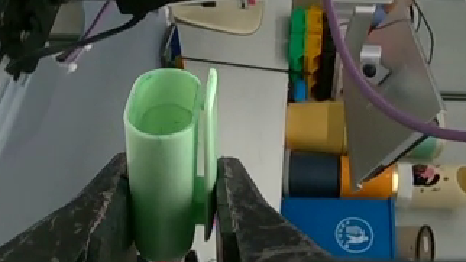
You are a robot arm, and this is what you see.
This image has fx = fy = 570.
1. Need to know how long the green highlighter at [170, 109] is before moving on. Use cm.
4.7 cm.
